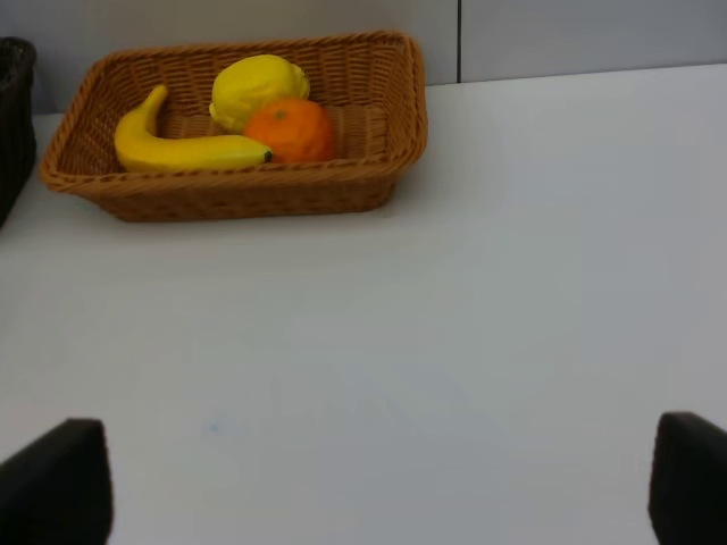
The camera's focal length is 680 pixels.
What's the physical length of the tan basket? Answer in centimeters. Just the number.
29.9

